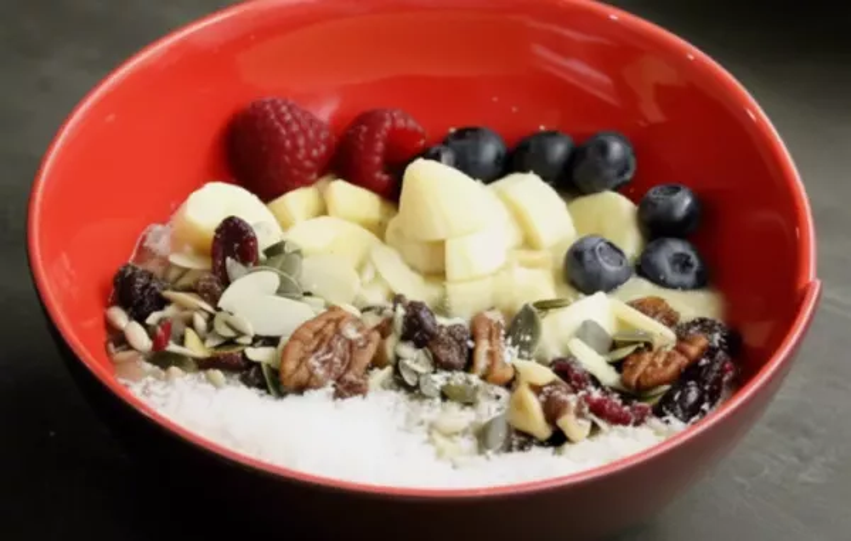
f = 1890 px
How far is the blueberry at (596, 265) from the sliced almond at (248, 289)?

7.3 cm.

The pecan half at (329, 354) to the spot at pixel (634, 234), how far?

8.2 cm.

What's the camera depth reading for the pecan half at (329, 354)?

37.4 cm.

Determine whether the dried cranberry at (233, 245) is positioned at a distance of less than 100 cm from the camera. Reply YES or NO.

YES.

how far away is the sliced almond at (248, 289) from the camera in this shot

38.7 cm.

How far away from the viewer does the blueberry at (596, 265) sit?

39.8 cm.

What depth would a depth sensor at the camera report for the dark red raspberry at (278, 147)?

42.1 cm.

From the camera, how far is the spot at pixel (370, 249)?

40.9 cm.

